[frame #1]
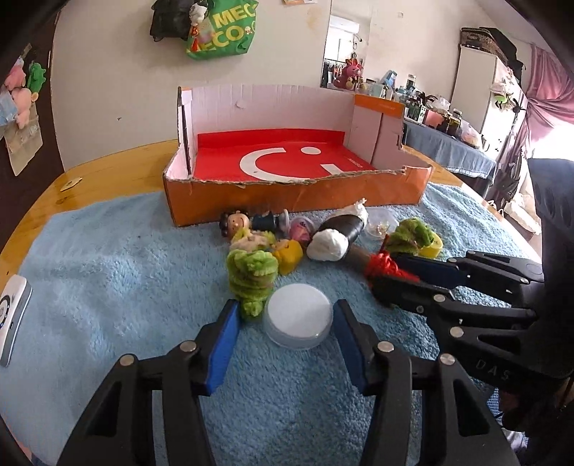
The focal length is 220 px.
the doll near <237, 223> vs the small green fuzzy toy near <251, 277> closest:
The small green fuzzy toy
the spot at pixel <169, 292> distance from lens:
12.6 cm
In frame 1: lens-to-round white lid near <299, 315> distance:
11.2 cm
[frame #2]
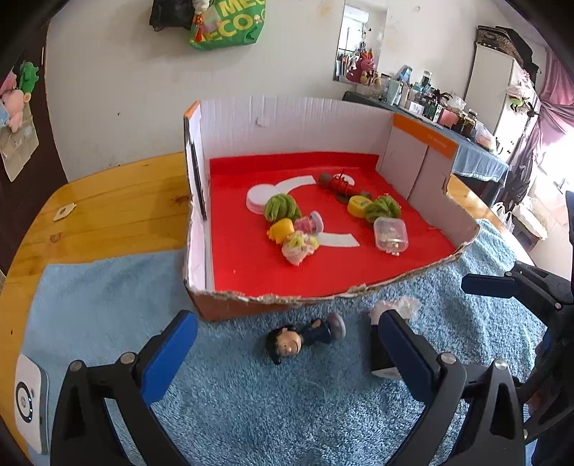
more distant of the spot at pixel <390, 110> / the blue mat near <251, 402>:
The spot at pixel <390, 110>
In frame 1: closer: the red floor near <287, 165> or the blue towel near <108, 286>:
The blue towel
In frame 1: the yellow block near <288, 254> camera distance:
13.8 cm
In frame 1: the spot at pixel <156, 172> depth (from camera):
26.2 cm
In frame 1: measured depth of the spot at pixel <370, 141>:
30.5 cm
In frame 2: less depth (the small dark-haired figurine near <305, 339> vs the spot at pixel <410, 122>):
The small dark-haired figurine near <305, 339>
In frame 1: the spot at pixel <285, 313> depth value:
11.3 cm
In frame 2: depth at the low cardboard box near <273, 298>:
11.5 cm
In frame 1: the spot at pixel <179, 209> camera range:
15.9 cm
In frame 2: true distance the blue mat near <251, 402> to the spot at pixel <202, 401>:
3.2 cm
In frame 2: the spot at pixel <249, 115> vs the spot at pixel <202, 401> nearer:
The spot at pixel <202, 401>
